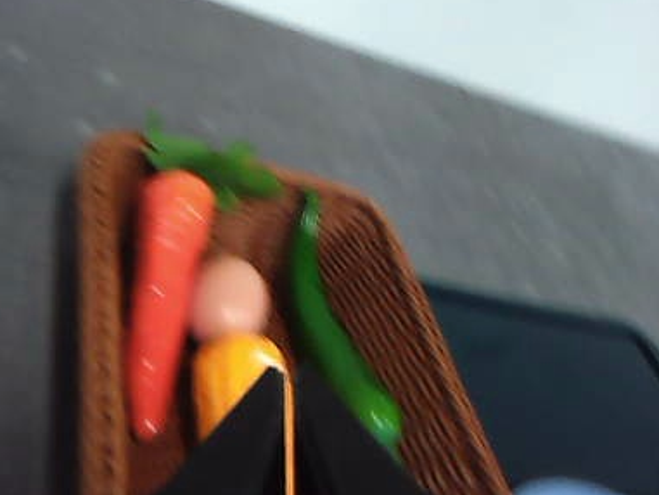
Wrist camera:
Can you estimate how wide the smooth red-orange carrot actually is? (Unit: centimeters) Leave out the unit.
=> 2.8
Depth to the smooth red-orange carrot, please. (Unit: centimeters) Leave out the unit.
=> 41.0
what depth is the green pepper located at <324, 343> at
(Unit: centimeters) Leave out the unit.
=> 42.7
